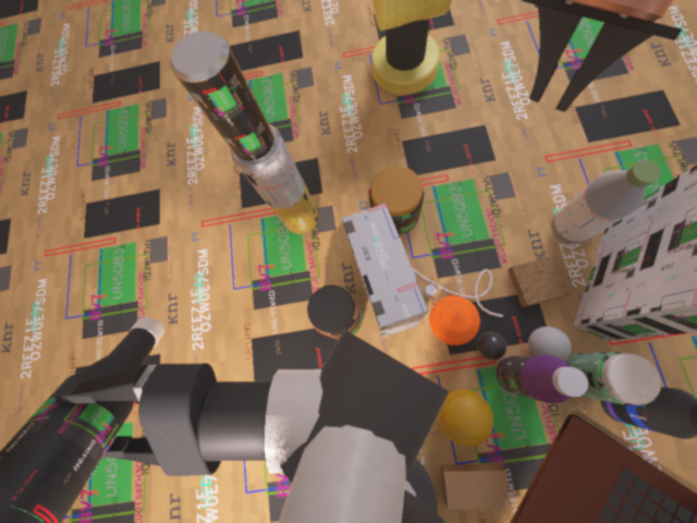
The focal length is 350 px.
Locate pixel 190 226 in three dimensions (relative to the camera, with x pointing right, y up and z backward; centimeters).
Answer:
(-30.7, 6.8, -68.5)

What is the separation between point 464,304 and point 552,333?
0.431 feet

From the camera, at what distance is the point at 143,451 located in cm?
29.9

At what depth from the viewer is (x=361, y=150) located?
0.69 meters

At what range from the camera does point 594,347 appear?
55.1 cm

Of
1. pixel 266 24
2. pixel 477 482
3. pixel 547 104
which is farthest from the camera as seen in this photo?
pixel 266 24

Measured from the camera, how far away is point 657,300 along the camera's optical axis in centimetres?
39.3

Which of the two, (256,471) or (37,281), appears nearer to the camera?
(256,471)

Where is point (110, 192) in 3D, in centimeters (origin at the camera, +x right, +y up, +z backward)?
(-48.8, 14.2, -72.6)

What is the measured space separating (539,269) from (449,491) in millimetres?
358

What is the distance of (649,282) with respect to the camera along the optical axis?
1.376 feet

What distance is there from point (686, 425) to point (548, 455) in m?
0.18

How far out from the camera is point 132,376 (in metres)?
0.26

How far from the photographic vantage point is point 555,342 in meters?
0.51

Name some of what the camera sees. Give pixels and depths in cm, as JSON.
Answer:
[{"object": "can", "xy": [273, 174], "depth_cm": 44.5}, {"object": "jar", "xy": [334, 311], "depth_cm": 48.4}, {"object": "ball", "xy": [549, 343], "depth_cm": 50.9}, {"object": "box", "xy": [386, 270], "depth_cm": 42.1}]

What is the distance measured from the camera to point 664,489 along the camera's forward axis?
484 millimetres

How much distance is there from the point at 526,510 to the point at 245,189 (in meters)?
0.69

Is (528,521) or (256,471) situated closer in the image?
(528,521)
